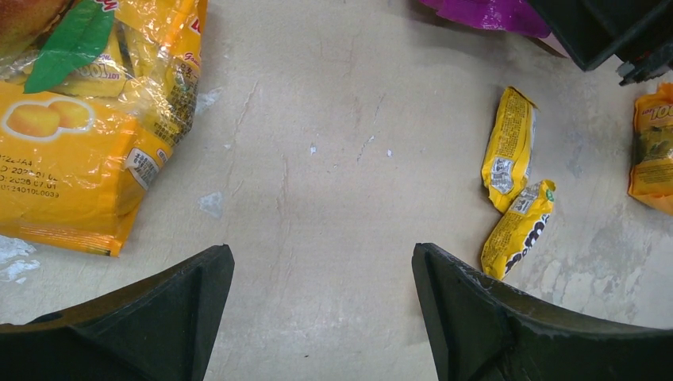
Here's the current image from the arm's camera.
If the packet at pixel (x=522, y=224) were shoved to the left across the picture, would it head toward the edge or the middle?
=> the middle
Would the left arm have the shorter reach to the purple bag at pixel (x=494, y=15), if arms stood at the photo's left and right edges?
=> no
Compared with panning right, does panning the camera left carry more or less chance of the purple bag at pixel (x=494, y=15) blocking the middle of the view?
=> less
Suppose two grippers wait at opposite side edges of the image. Which one, left or right, has the longer reach to the packet at pixel (x=522, y=224)?
=> left
